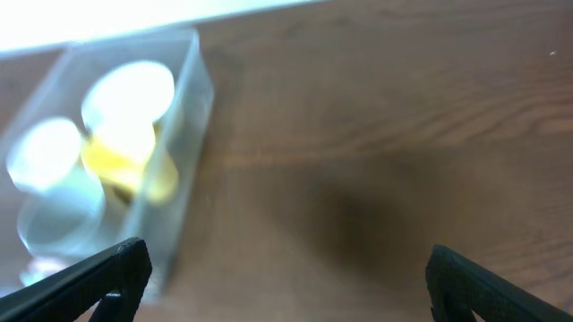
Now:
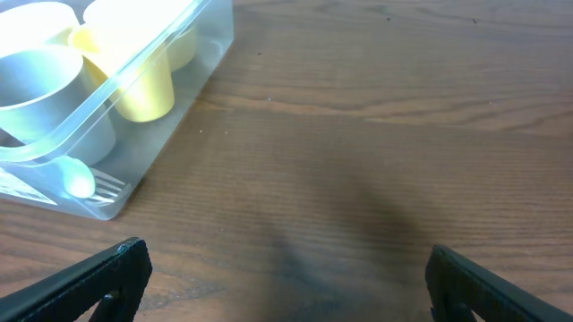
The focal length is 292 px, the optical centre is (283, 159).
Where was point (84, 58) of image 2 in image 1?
[101, 179]
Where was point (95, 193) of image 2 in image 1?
hidden
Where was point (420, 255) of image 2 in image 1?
[405, 279]
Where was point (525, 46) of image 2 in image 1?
[484, 36]
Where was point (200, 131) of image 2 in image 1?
[208, 197]
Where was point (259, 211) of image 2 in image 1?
[272, 265]
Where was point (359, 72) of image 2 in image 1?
[333, 103]
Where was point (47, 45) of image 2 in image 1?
[67, 172]
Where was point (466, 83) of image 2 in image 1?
[432, 93]
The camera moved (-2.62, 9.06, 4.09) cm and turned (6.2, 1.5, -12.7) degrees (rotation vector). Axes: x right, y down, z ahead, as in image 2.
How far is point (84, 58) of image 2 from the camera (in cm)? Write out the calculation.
In image 1: (101, 179)
Lens distortion: small
With the camera's turn undone = (101, 179) rotated by (-6.2, -1.5, 12.7) degrees = (86, 169)
Shift in y = 169 - 58 = 111 px
Pixels from centre = 169 - 159 = 10 px
Depth = (focal length * move down - pixels from centre * move ahead) / shift = (292 * 9.06 - 10 * 4.09) / 111 = (2645.52 - 40.9) / 111 = 2604.62 / 111 = 23.5 cm
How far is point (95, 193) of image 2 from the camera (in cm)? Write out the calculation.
In image 1: hidden, so can't triangulate
Depth ~ 21.0 cm
